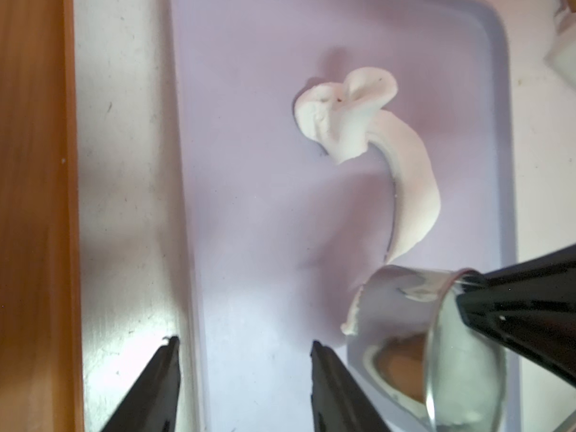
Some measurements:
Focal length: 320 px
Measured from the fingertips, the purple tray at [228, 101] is 103 mm away.
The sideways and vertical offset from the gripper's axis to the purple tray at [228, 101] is 6 mm left and 53 mm up.
